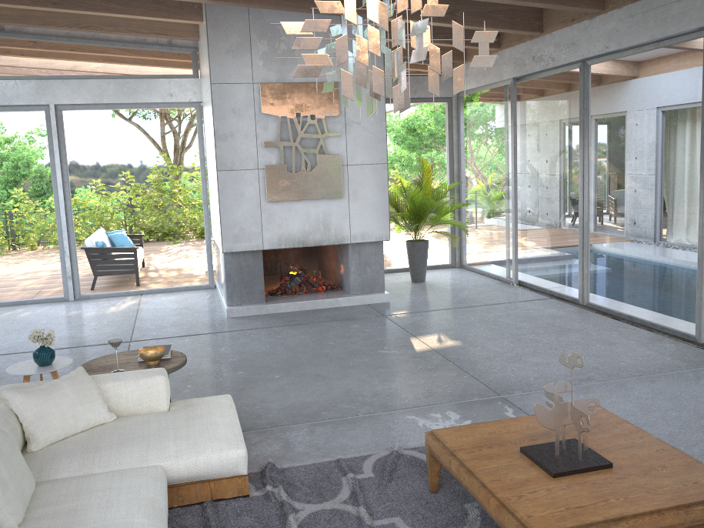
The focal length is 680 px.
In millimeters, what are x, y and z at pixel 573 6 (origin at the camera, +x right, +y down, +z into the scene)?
(2183, -2536, 6686)

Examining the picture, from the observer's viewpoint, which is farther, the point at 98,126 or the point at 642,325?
the point at 98,126

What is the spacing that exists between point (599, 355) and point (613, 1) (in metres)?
3.47

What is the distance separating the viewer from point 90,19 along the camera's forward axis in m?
8.66

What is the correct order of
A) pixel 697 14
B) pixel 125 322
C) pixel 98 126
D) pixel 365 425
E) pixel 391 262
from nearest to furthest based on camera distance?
pixel 365 425 < pixel 697 14 < pixel 125 322 < pixel 98 126 < pixel 391 262

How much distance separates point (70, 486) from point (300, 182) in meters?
5.26

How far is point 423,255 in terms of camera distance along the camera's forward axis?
9657 mm

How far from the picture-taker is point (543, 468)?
3.04 meters

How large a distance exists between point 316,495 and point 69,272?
23.1 feet

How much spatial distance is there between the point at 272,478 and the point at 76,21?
23.3ft

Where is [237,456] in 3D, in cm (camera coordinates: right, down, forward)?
(-60, 101, 359)

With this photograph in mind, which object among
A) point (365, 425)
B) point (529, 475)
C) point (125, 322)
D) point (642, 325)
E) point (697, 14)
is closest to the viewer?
point (529, 475)

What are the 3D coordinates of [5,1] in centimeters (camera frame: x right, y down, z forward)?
(-377, -286, 743)

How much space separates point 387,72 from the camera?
2.56 m

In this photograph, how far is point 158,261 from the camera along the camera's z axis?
9827mm

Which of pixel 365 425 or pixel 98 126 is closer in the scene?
pixel 365 425

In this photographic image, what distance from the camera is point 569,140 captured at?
7.85 metres

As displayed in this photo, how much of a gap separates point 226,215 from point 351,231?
1500mm

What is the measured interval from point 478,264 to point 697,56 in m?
4.91

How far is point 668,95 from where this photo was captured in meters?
6.25

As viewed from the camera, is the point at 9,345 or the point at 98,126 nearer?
the point at 9,345

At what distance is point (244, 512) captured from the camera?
3.48 m

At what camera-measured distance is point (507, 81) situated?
898 cm
